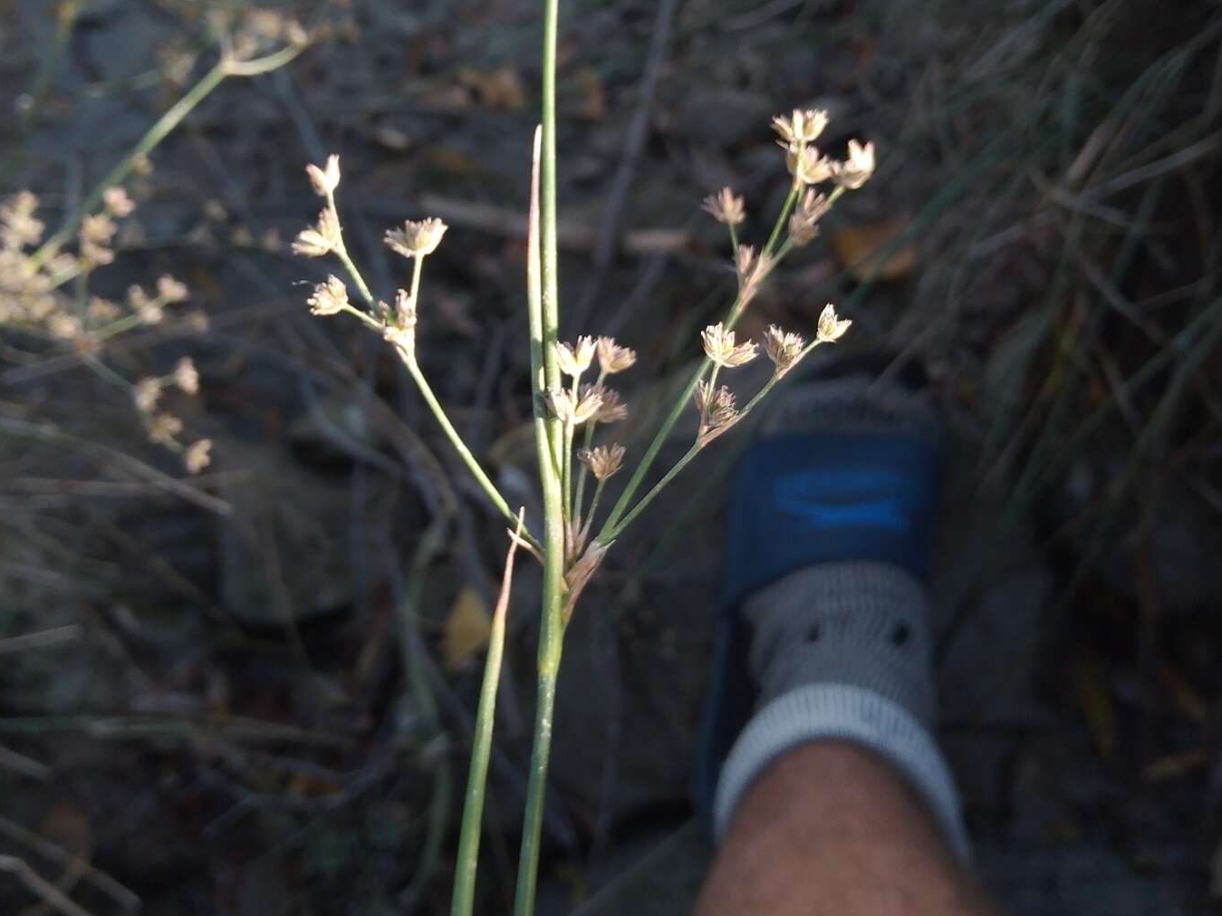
**What's the real length of the blue logo on shoe, longest dimension?
[a] 0.04 m
[b] 0.06 m
[c] 0.11 m
[d] 0.18 m**
[b] 0.06 m

**To grasp the ribbed sock cuff, what opening width is needed?
[a] 0.09 m
[b] 0.16 m
[c] 0.48 m
[d] 0.27 m**
[a] 0.09 m

**Would a ruler show the grey sock as wider than 0.18 m?
[a] No
[b] Yes**
[a] No

**Need depth of the blue logo on shoe from the camera.
[a] 3.07 m
[b] 1.40 m
[c] 2.07 m
[d] 0.94 m**
[d] 0.94 m

